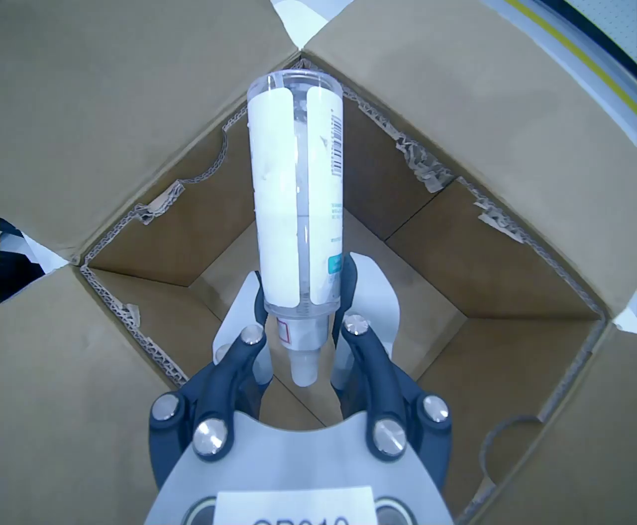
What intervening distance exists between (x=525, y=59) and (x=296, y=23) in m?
0.40

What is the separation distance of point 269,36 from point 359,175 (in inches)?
5.36

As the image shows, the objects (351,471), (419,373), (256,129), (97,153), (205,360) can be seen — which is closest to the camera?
(351,471)

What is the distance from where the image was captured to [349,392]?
83mm

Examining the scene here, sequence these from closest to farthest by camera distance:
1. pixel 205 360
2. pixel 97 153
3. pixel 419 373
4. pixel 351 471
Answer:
pixel 351 471 → pixel 97 153 → pixel 205 360 → pixel 419 373

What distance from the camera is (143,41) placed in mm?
132

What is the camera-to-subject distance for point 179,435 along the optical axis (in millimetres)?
62

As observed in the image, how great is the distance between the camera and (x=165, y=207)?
0.17 m

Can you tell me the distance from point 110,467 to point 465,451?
24.1 centimetres

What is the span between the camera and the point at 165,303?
213mm

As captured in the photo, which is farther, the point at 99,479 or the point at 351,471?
the point at 99,479

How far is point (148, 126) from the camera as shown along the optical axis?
149 mm

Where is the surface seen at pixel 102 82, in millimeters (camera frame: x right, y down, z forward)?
(-125, -109, 131)

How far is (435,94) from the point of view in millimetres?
171

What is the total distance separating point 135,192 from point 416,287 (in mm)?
301

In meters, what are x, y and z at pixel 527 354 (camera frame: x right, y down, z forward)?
(0.188, 0.079, 0.199)

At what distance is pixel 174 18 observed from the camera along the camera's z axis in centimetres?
13.3

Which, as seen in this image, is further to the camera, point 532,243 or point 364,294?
point 532,243

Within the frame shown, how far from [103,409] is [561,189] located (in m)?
0.32

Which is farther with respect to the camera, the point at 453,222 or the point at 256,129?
the point at 453,222

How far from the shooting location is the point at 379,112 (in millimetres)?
175

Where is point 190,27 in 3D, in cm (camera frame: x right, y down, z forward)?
(-7.5, -14.9, 13.8)

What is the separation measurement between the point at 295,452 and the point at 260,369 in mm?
35
